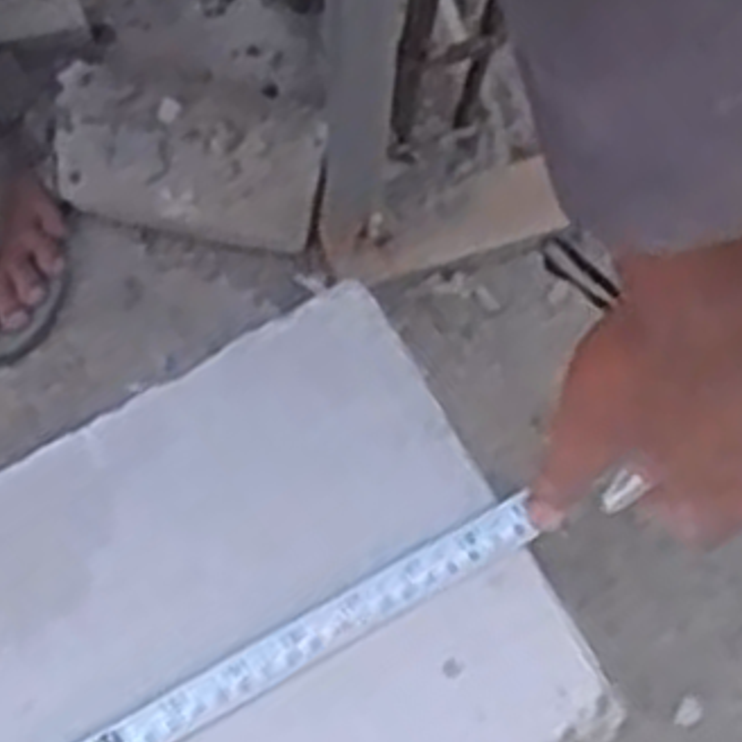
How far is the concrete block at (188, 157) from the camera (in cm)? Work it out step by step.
Opposite edges: (54, 128), (321, 184)
True span ≈ 19.2 cm
Apparent span = sqrt((321 - 54)^2 + (184 - 128)^2) = 273 px
Focal length ≈ 1640 px
Distance from the camera = focal length * true span / apparent span = 1640 * 19.2 / 273 = 115.3 cm
